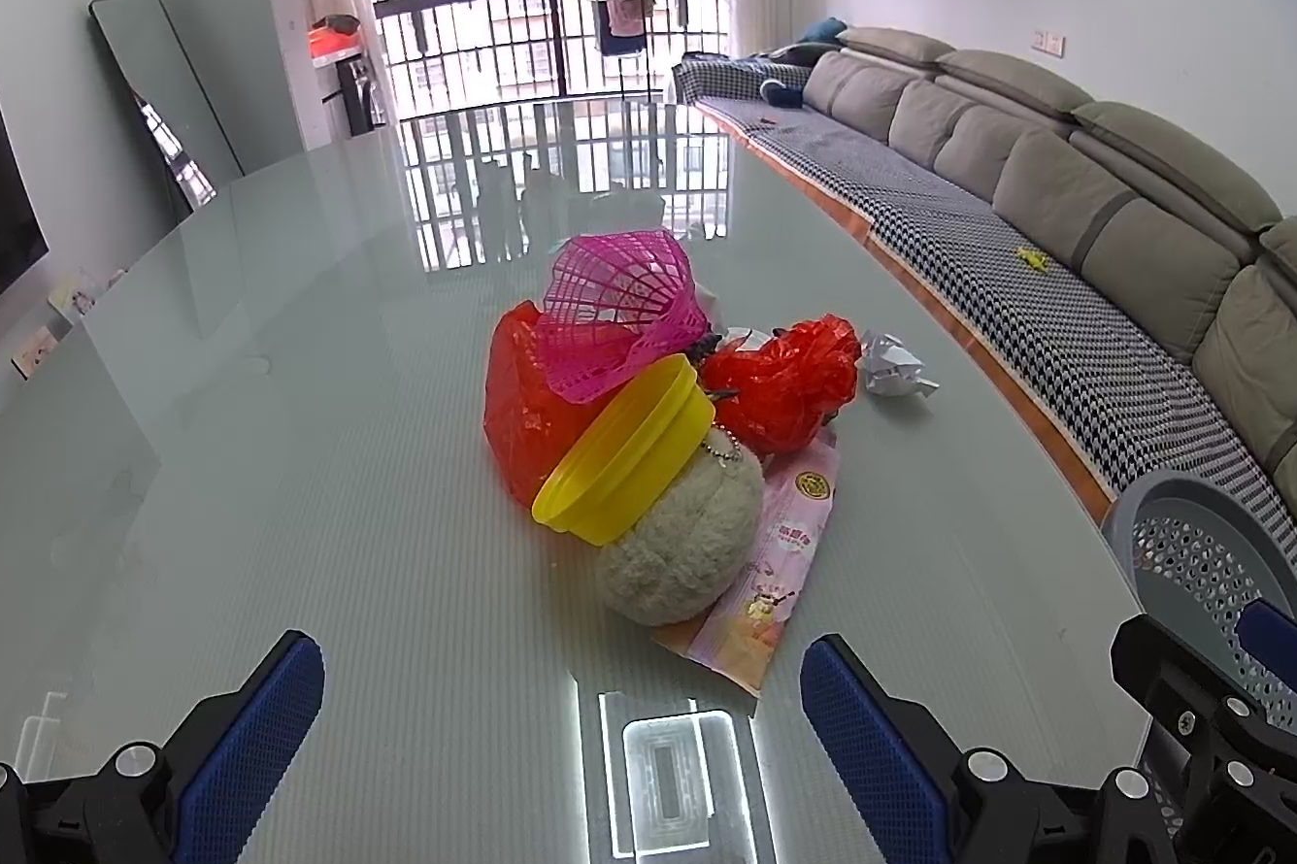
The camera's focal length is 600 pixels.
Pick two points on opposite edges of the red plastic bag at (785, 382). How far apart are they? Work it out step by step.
Physical size ≈ 4.5 cm
Opposite edges: (773, 338), (804, 446)
Size in pixels = √((804 - 773)² + (446 - 338)²) = 112 px
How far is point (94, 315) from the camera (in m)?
0.518
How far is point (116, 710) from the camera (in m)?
0.190
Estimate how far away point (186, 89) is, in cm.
152.6
